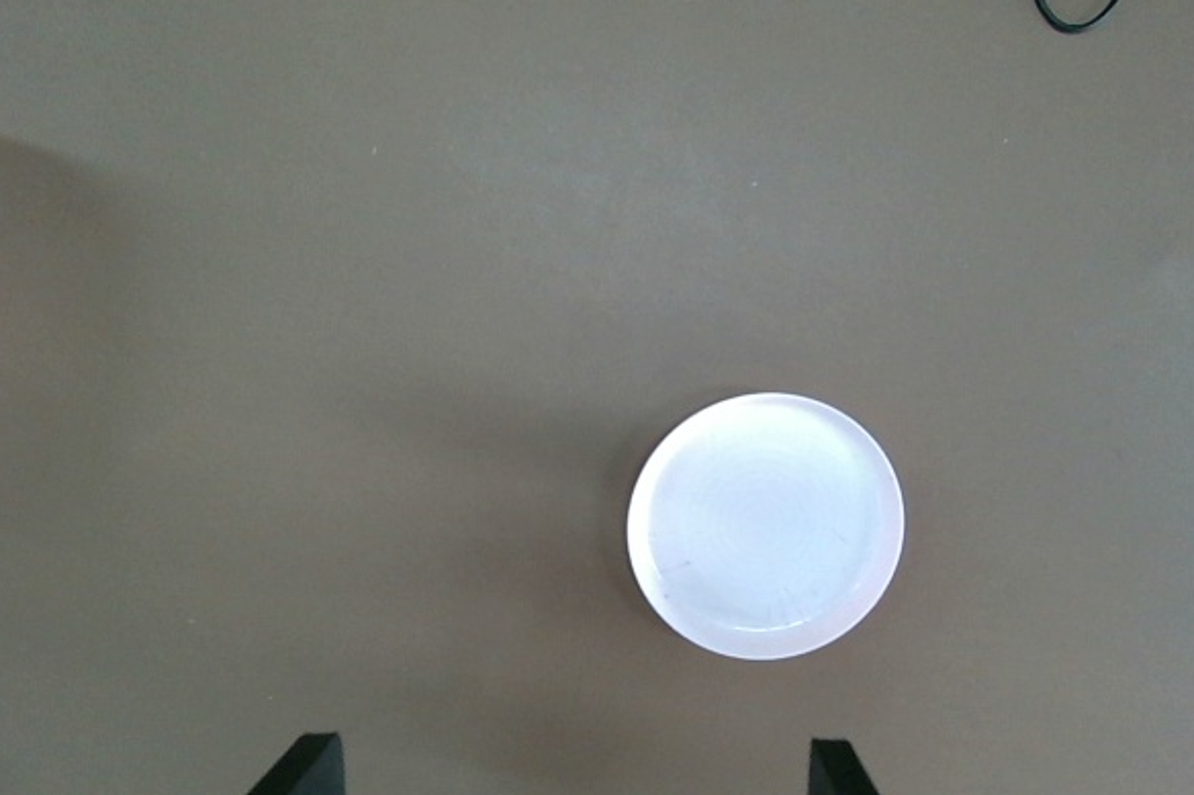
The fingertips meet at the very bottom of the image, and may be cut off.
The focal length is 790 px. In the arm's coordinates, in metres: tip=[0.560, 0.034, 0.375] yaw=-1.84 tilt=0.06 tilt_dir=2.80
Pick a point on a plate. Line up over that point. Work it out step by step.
Plate: at (765, 511)
Where the gripper would land: (617, 457)
Offset right in the image: about 0.100 m
Offset up in the image: about -0.039 m
Image right, in the arm's axes = (cos(yaw), sin(yaw)) = (cos(-1.84), sin(-1.84)) = (-0.266, -0.964)
Image up, in the arm's axes = (-sin(yaw), cos(yaw)) = (0.964, -0.266)
Move = offset right * image right + offset up * image up = 0.100 * (-0.266, -0.964) + (-0.039) * (0.964, -0.266) = (-0.064, -0.086) m
New position = tip + move = (0.560, 0.034) + (-0.064, -0.086) = (0.496, -0.052) m
Distance to move = sqrt((-0.064)^2 + (-0.086)^2) = 0.107 m
Lined up before the move (within 0.02 m)? 0.107 >= 0.02, so no
